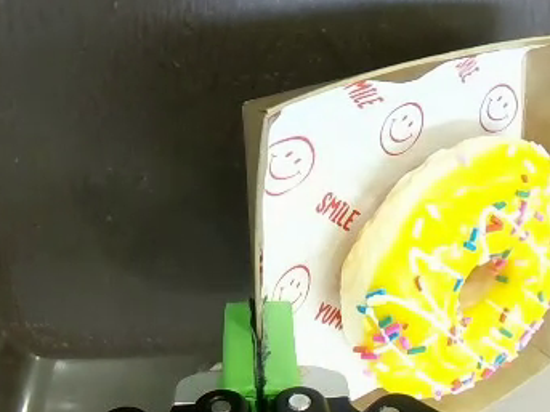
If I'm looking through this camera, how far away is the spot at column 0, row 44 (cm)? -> 16.9cm or so.
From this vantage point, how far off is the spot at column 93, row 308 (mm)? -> Somewhere near 223mm.
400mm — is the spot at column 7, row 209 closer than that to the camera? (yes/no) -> yes
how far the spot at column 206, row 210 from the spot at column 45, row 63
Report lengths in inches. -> Around 3.1in.
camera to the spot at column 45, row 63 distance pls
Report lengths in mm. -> Roughly 175mm.
